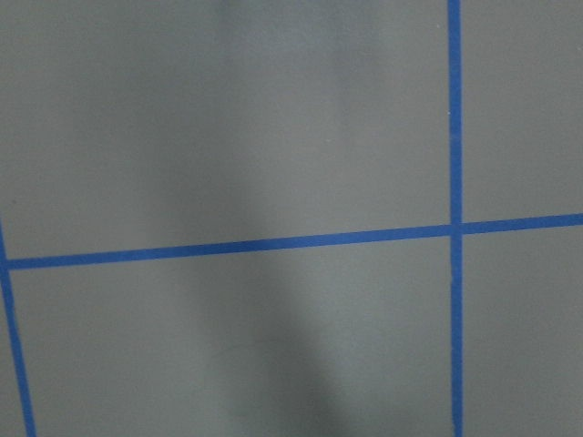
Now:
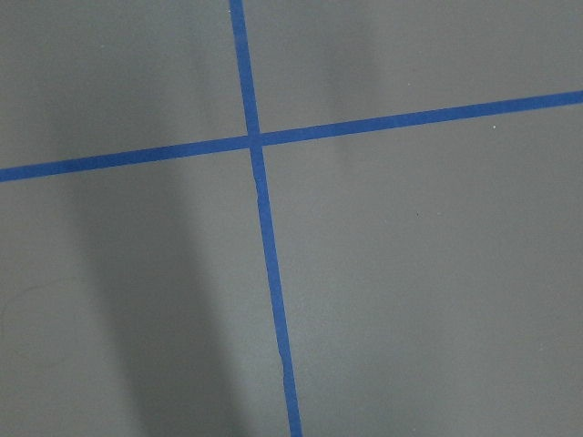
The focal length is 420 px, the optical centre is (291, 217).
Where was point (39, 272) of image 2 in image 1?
[248, 331]
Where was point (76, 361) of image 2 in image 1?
[270, 411]
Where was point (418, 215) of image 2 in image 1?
out of view
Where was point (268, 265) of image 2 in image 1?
[453, 341]
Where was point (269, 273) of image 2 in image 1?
[453, 348]
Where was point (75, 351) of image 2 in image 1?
[269, 402]
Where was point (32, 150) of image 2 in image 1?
[255, 226]
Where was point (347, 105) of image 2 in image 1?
[547, 202]
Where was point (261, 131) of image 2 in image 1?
[463, 221]
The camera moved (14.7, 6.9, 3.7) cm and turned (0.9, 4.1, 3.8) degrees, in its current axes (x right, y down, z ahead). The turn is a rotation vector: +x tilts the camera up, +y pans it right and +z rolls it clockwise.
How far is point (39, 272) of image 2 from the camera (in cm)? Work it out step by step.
Same point in image 1: (248, 331)
Lens distortion: small
Without the rotation = (248, 331) rotated by (-0.9, -4.1, -3.8) degrees = (225, 343)
Parallax in x = 225 - 39 = 186 px
Pixels from centre = 225 - 291 = -66 px
Depth = (focal length * move right - pixels from centre * move ahead) / parallax = (420 * 14.7 - (-66) * 3.7) / 186 = (6174 - (-244.2)) / 186 = 6418.2 / 186 = 34.5 cm
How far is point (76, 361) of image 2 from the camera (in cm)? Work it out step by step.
Same point in image 1: (270, 411)
Lens distortion: small
Without the rotation = (270, 411) rotated by (-0.9, -4.1, -3.8) degrees = (253, 422)
Parallax in x = 253 - 76 = 177 px
Pixels from centre = 253 - 291 = -38 px
Depth = (focal length * move right - pixels from centre * move ahead) / parallax = (420 * 14.7 - (-38) * 3.7) / 177 = (6174 - (-140.6)) / 177 = 6314.6 / 177 = 35.7 cm
